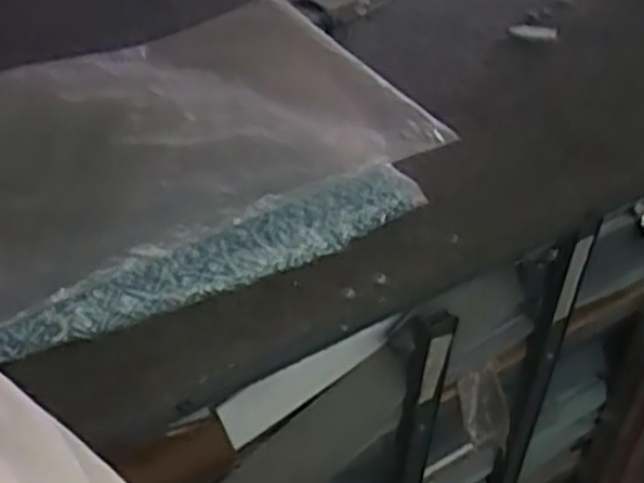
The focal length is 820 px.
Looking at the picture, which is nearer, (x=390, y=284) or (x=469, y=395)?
(x=390, y=284)

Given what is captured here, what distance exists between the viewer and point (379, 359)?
0.693 metres

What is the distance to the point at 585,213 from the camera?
0.572m

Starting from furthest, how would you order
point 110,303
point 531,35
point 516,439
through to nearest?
point 516,439 > point 531,35 > point 110,303

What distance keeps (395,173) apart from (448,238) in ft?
0.189

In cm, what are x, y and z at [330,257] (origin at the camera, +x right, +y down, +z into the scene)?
(0.6, 1.0, 53.5)

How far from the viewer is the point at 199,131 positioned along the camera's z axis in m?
0.567

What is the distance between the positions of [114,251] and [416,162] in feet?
0.706

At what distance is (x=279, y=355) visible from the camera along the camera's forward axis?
492 millimetres

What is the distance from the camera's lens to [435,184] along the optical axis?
22.19 inches

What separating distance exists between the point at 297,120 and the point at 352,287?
5.29 inches

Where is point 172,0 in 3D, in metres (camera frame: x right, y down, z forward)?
(-0.169, -0.272, 0.929)

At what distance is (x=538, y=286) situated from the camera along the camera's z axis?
28.85 inches

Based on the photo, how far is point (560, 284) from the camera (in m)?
0.729

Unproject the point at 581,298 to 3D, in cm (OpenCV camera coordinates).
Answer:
(25.1, 5.5, 78.5)

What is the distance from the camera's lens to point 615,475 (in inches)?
43.57

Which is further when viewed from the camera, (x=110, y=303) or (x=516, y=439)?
(x=516, y=439)

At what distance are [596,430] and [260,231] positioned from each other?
2.194 feet

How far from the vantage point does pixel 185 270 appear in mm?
507

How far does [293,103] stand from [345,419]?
29.7 cm

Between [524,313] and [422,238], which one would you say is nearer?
[422,238]

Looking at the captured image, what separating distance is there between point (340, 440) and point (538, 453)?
0.361 meters

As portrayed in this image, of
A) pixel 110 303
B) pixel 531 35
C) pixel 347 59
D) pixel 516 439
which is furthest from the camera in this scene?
pixel 516 439
